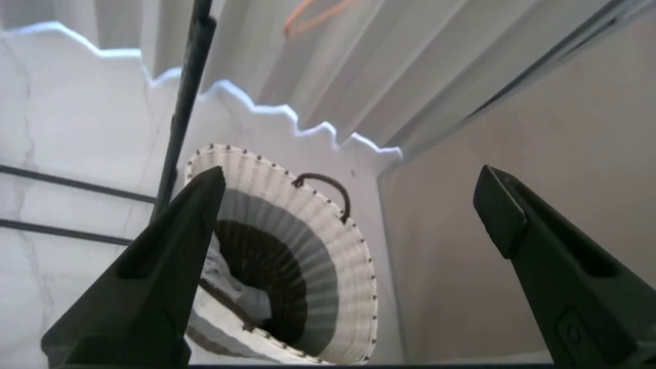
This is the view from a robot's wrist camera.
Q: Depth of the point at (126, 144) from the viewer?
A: Approximately 106.1 centimeters.
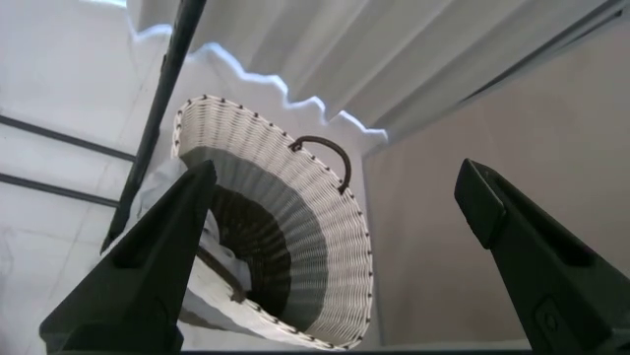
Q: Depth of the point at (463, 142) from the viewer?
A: Approximately 111.9 centimeters.
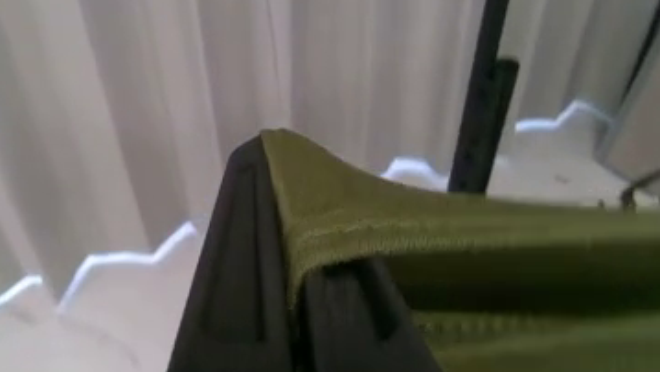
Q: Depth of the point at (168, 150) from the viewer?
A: Approximately 126.5 centimeters.
